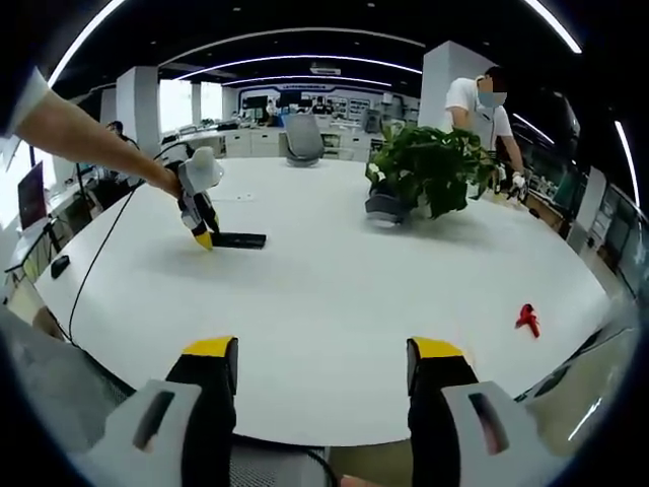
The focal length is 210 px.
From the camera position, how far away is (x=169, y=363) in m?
0.204

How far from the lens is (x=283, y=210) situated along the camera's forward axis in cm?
57.4

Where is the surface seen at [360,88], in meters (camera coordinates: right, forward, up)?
(0.928, 4.250, 3.866)

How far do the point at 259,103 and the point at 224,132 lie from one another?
230.2 centimetres

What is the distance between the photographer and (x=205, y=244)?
39.4 cm

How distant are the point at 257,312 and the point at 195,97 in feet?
20.323

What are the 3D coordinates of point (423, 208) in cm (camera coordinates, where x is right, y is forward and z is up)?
(26.8, 52.6, 9.6)

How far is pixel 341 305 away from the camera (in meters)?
0.325

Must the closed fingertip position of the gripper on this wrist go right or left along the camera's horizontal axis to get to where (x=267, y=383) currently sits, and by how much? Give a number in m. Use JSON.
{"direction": "left", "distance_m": 0.079}

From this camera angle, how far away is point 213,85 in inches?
161.57

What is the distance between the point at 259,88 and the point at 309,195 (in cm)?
568.5

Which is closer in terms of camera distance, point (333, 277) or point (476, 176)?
point (333, 277)

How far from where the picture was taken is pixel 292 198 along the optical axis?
25.43 inches

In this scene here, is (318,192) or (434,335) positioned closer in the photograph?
(434,335)

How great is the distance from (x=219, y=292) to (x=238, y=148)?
103.43 inches

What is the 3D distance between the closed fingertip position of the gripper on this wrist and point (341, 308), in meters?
0.197

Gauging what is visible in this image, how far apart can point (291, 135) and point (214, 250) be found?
1.299m

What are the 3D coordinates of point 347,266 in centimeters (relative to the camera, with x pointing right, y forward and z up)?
(4.6, 40.2, -4.1)

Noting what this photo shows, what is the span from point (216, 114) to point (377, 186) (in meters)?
6.139

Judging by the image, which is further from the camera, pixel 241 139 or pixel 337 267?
pixel 241 139

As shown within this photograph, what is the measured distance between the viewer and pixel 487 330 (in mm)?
273

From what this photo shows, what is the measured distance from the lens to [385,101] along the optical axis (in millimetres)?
4333

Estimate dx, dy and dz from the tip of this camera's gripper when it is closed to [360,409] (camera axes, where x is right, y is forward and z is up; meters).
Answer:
(0.032, 0.064, -0.136)

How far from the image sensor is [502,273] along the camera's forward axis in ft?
1.308

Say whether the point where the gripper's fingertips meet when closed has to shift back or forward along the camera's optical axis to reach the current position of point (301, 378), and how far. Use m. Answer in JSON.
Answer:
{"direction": "forward", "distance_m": 0.096}

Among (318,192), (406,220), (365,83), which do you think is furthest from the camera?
(365,83)

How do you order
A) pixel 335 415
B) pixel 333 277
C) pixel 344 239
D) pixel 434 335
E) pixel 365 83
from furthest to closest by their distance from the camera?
pixel 365 83 → pixel 344 239 → pixel 333 277 → pixel 434 335 → pixel 335 415
